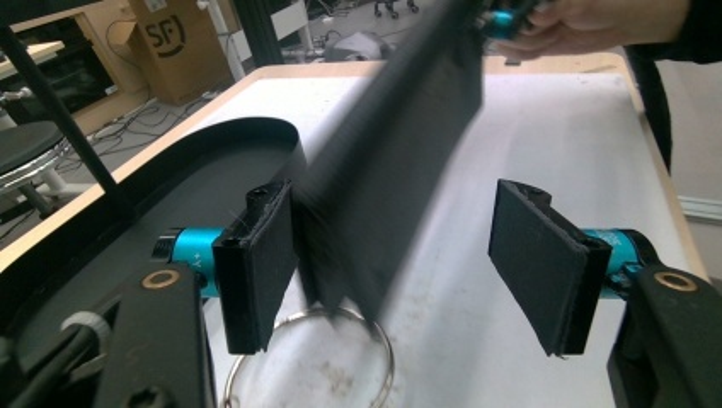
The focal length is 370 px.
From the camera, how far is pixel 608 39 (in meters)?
0.301

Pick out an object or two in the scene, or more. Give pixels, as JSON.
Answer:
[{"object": "key ring", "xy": [375, 335]}]

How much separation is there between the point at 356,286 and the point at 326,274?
0.043 ft

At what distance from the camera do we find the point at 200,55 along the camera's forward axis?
7.766 ft

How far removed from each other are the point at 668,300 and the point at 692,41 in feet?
1.179

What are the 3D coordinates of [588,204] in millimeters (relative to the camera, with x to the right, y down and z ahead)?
(163, 0, 264)

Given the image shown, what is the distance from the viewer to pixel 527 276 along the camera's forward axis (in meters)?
0.088

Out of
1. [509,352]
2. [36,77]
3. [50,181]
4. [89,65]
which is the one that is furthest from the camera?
[89,65]

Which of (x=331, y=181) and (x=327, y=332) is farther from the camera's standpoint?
(x=327, y=332)

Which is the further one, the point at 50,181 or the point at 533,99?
the point at 50,181

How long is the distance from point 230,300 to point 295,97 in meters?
0.472

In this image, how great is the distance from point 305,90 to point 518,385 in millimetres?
451

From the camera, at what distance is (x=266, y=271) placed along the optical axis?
80 millimetres

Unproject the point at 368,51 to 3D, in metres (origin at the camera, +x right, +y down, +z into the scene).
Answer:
(0.038, -0.788, 1.905)

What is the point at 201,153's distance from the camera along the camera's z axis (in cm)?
41.3

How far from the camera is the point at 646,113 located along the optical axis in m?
0.338

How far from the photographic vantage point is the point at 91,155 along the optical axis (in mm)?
301

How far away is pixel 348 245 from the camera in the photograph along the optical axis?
0.419ft
